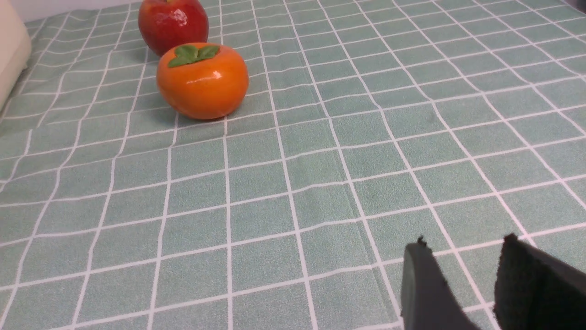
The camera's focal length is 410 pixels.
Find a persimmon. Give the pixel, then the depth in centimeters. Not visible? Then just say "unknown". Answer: (202, 80), 36.4 centimeters
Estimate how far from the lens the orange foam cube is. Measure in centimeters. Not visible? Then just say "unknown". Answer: unknown
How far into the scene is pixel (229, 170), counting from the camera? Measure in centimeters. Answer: Approx. 34.4 centimeters.
